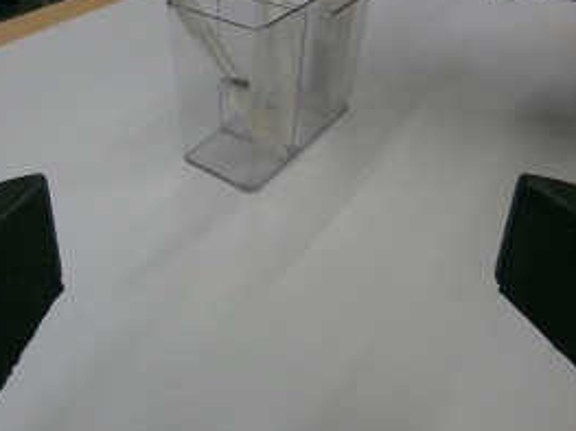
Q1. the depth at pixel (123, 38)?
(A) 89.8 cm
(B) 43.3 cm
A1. (B) 43.3 cm

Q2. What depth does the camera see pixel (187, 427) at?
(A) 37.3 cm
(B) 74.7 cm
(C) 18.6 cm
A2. (C) 18.6 cm

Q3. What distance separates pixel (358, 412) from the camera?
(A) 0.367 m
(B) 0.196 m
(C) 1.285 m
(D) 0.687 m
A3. (B) 0.196 m

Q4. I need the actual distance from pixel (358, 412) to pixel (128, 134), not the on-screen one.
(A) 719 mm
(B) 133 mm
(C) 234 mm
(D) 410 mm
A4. (C) 234 mm

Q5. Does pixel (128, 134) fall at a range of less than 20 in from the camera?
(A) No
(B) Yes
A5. (B) Yes

